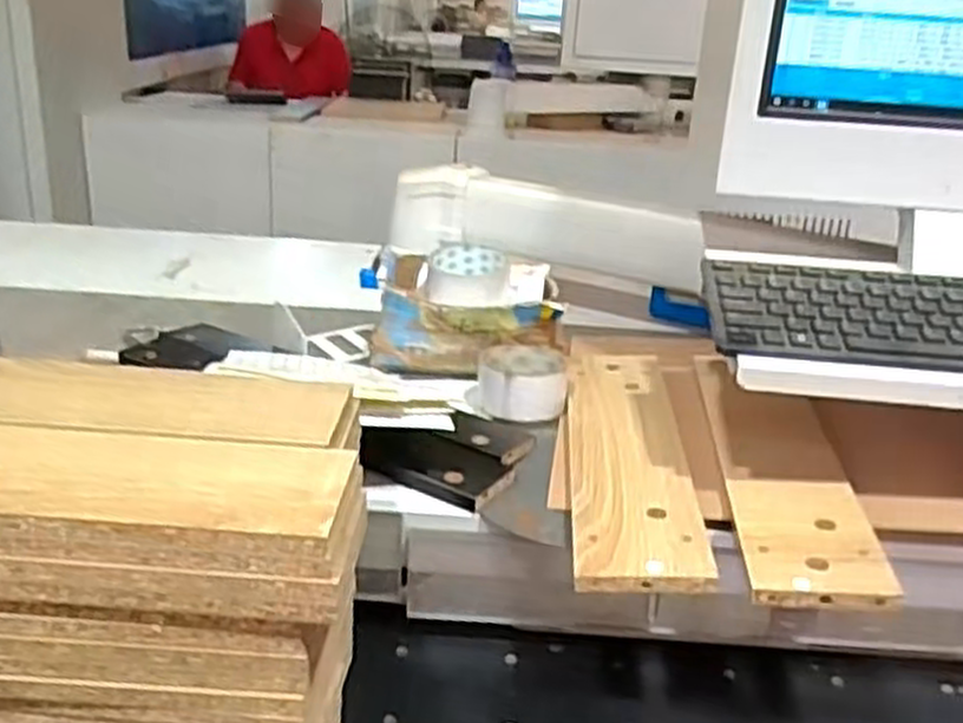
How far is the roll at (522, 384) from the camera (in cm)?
84.4
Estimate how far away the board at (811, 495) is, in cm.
73.0
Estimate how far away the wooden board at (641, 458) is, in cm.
75.1
